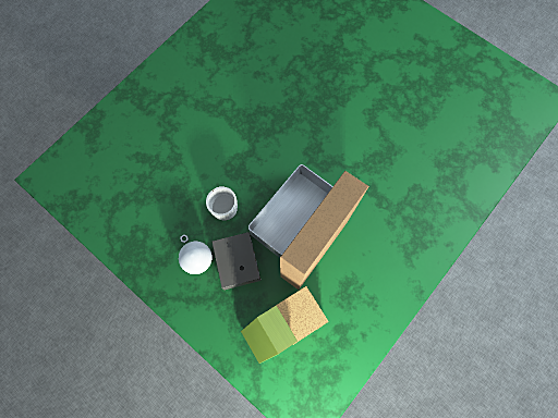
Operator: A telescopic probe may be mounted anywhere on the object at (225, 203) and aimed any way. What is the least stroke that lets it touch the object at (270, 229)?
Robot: around 39 millimetres
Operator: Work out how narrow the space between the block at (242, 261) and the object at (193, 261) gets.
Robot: around 6 millimetres
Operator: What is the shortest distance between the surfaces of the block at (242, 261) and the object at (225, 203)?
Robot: around 37 millimetres
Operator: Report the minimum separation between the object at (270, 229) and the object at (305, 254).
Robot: around 10 millimetres
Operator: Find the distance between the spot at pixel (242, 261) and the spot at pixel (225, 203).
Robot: around 121 millimetres
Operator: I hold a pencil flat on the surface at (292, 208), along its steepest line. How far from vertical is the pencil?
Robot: around 90 degrees
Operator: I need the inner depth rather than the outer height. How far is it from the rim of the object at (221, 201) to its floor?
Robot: around 35 millimetres
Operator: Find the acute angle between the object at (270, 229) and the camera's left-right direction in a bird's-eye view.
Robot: around 51 degrees
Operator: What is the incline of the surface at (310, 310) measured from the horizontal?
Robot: around 0 degrees
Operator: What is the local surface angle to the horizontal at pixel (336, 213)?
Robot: around 0 degrees
